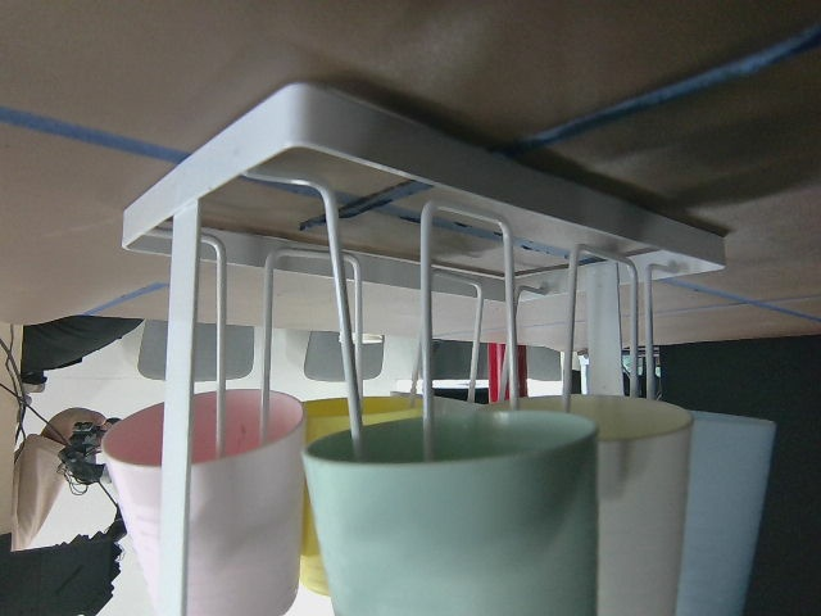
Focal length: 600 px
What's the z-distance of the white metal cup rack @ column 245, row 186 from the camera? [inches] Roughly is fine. 8 inches
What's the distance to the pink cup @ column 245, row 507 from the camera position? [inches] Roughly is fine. 8 inches
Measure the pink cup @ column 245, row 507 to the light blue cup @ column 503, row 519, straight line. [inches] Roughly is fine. 5 inches
